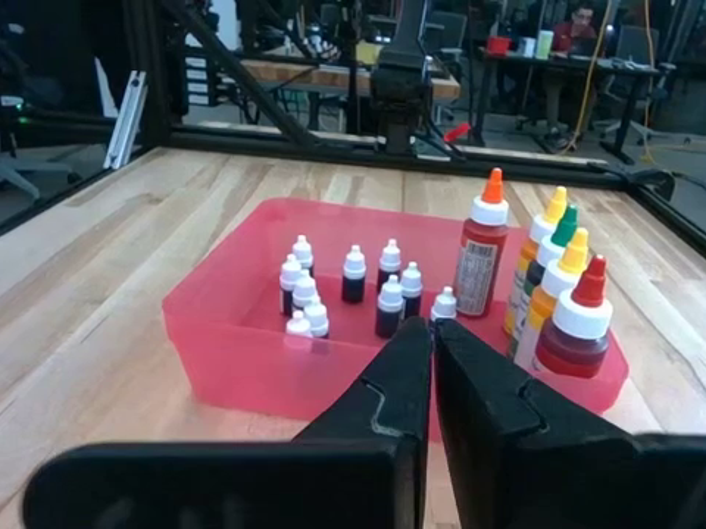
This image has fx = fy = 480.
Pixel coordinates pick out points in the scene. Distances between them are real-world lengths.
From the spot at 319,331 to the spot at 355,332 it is 54 mm.
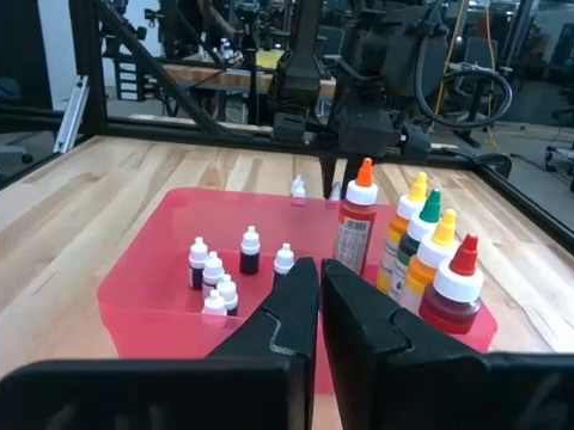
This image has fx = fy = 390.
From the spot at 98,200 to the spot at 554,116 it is 4583 mm.
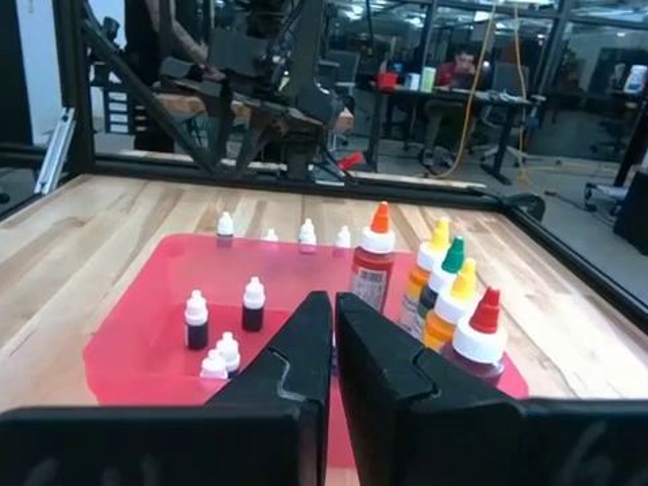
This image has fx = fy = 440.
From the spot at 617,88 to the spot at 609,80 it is 99 mm.
